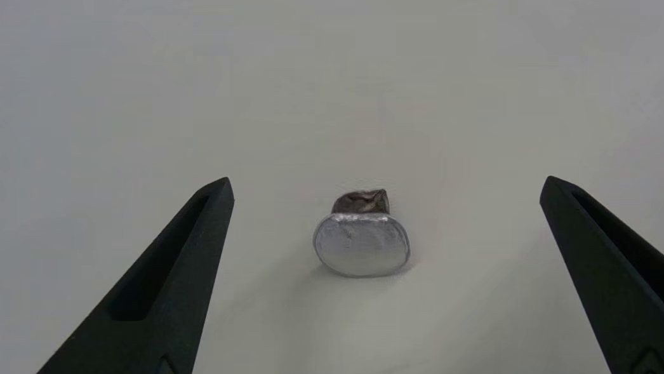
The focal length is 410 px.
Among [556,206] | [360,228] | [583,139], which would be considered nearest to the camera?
[556,206]

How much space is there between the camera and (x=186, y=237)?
0.097 meters

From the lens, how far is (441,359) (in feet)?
0.481

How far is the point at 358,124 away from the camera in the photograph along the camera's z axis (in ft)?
0.658

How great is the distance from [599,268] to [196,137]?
185mm

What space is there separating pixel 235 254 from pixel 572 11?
21.1 cm

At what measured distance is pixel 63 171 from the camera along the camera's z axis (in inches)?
8.50

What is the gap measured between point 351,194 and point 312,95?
2.74 inches

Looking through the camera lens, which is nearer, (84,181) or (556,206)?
(556,206)

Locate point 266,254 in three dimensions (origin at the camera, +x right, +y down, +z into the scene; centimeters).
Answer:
(-2.8, 2.9, 17.7)

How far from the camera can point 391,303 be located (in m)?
0.159

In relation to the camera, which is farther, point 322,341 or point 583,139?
point 583,139

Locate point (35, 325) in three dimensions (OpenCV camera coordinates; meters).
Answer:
(-0.126, 0.059, 0.180)

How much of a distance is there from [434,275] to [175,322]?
10.9 cm

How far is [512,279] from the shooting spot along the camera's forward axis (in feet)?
0.508

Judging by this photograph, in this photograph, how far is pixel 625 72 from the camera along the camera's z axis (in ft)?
0.620

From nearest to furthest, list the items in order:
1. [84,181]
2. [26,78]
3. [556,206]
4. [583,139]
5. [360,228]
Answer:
[556,206] → [360,228] → [583,139] → [84,181] → [26,78]

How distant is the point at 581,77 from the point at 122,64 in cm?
24.6

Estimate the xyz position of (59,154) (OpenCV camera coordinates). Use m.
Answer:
(-0.140, -0.016, 0.221)

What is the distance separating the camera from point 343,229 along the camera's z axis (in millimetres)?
148

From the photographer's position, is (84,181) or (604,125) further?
(84,181)

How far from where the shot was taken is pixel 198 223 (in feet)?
0.323
